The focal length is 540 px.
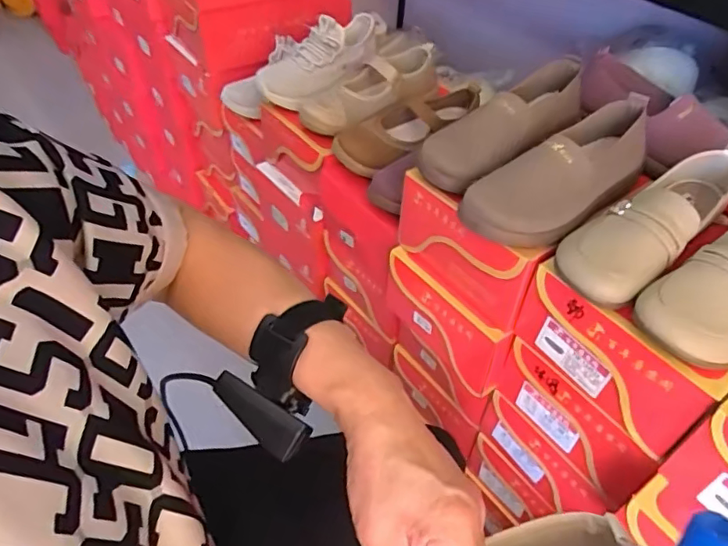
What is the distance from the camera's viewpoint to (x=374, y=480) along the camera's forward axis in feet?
0.964

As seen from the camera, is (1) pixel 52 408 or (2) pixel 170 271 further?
(2) pixel 170 271

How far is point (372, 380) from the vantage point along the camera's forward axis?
325mm

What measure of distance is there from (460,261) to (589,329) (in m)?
0.161

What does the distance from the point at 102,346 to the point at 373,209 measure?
19.91 inches

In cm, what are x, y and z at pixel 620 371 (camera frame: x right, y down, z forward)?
(23.5, 9.0, 48.5)

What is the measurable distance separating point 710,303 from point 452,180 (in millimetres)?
259

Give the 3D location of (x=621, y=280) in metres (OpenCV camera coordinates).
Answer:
(0.217, 0.006, 0.447)

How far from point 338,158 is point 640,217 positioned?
0.423 m

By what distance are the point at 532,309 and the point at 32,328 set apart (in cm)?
45.1

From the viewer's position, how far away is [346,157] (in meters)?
0.756

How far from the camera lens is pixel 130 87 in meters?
1.397

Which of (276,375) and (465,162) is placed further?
(465,162)

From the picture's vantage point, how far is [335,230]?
32.83 inches

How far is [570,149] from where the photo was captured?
0.518 meters

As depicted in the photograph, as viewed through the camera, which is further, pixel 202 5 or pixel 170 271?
pixel 202 5

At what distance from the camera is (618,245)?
1.544 ft

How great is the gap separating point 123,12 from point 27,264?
1230 millimetres

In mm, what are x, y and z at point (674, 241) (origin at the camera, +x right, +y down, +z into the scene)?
(275, -28, 468)

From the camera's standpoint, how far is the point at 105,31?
131.7 cm

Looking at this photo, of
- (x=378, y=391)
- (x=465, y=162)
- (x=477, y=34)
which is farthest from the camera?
(x=477, y=34)

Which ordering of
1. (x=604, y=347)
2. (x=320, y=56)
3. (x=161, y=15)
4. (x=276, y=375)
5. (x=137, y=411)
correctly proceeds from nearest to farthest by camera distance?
1. (x=137, y=411)
2. (x=276, y=375)
3. (x=604, y=347)
4. (x=320, y=56)
5. (x=161, y=15)

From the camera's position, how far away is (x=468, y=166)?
564mm
